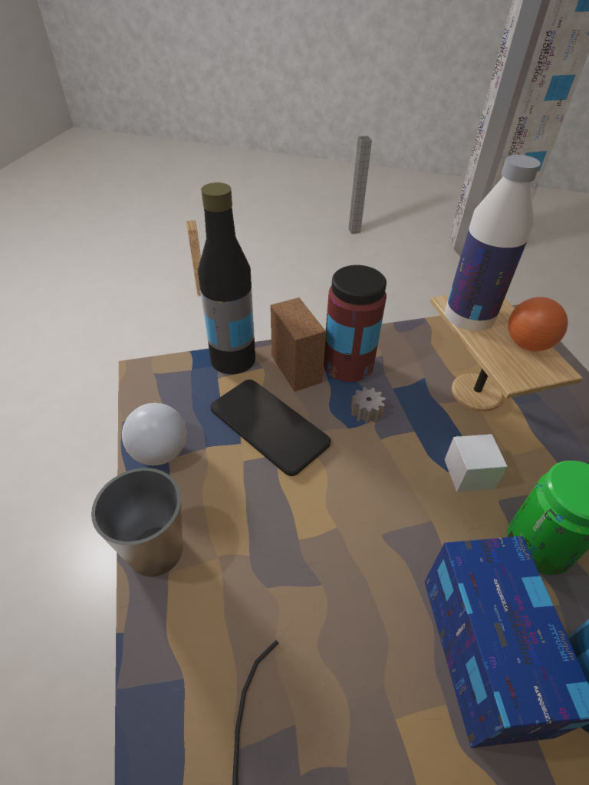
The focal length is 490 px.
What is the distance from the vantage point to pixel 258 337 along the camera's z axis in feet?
6.829

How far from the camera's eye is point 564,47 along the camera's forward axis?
6.659ft

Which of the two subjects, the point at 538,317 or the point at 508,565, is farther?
the point at 538,317

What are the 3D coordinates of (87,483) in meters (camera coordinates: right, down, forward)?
(-0.664, 0.291, 1.575)

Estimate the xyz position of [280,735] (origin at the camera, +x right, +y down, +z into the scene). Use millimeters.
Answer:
(-11, 260, 373)

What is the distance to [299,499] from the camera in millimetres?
514

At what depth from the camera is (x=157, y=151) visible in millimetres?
3436

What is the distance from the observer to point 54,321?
2132 millimetres

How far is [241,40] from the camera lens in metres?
3.028

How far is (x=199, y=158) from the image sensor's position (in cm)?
336.6

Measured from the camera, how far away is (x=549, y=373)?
509 mm

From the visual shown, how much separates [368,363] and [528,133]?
2.240 metres

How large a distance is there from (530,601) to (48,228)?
2.953 meters

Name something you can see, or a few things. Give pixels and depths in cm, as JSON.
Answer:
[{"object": "cup", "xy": [139, 517], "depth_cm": 46.9}, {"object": "phone", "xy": [271, 427], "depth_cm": 57.0}]

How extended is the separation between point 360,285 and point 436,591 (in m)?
0.318

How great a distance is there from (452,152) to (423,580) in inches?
130.16

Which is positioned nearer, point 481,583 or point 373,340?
point 481,583
